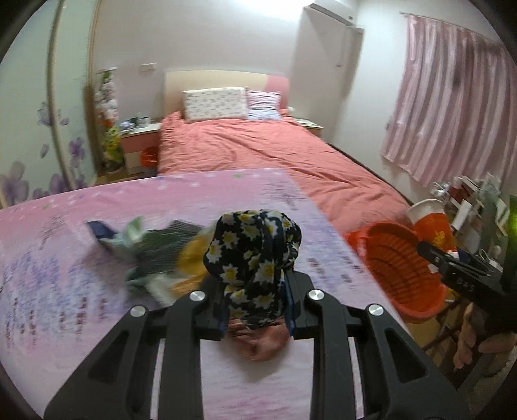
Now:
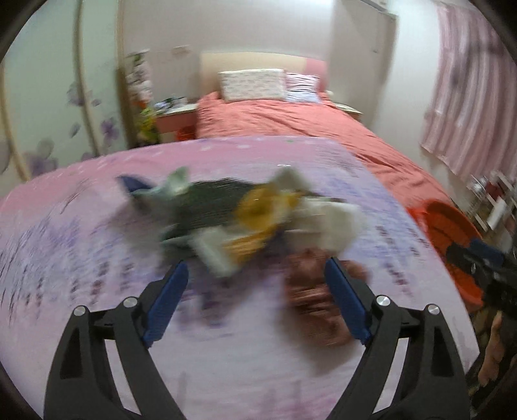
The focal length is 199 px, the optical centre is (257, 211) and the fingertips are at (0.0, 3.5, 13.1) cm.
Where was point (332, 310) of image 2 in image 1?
[251, 335]
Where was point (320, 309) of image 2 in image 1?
[243, 334]
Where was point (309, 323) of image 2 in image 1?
[237, 344]
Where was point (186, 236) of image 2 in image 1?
[144, 278]
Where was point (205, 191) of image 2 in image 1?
[157, 238]
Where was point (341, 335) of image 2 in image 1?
[262, 352]
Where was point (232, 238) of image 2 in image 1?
[176, 282]
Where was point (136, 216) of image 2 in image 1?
[105, 257]
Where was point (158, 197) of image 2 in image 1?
[120, 245]
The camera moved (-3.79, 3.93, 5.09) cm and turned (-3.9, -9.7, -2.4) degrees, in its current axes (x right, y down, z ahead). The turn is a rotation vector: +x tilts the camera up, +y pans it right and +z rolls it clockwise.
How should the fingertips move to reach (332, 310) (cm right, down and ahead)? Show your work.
Same point in image 1: (251, 335)
Lens distortion: too large to triangulate
Estimated depth ≈ 13.7 cm
Right of the camera ≈ 6.0 cm
Down from the camera ≈ 8.0 cm
Offset = (right, down, depth) − fingertips = (6.0, 8.0, 13.7) − (0.0, 3.5, 13.1) = (6.0, 4.5, 0.6) cm
Between the fingers? no
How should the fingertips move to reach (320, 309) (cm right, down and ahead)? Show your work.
Same point in image 1: (243, 334)
Lens distortion: too large to triangulate
Estimated depth ≈ 13.8 cm
Right of the camera ≈ 5.0 cm
Down from the camera ≈ 7.8 cm
Offset = (right, down, depth) − fingertips = (5.0, 7.8, 13.8) − (0.0, 3.5, 13.1) = (5.0, 4.3, 0.7) cm
Between the fingers? no
